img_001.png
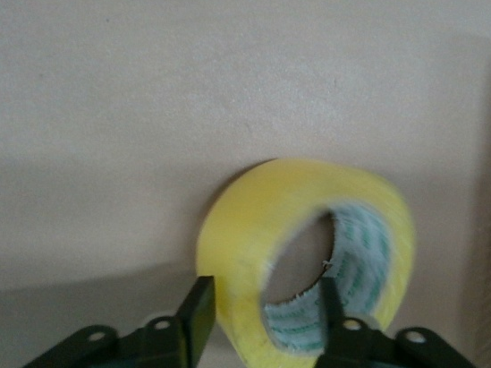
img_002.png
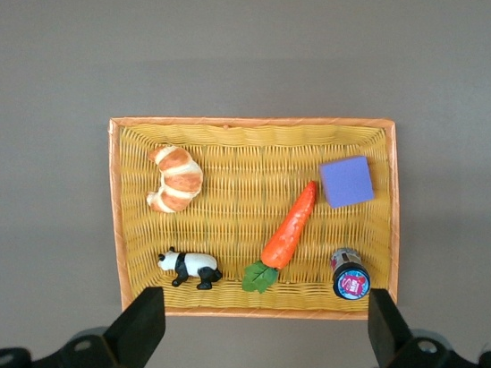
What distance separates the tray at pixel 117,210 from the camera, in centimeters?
The tray at pixel 117,210 appears at a camera distance of 48.4 cm.
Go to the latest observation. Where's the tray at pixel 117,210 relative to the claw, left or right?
Relative to my fingers, the tray at pixel 117,210 is on my left.
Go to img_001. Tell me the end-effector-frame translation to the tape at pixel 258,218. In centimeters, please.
For the tool tip to get to the tape at pixel 258,218, move it 0.3 cm left, 4.4 cm up and 0.5 cm back.
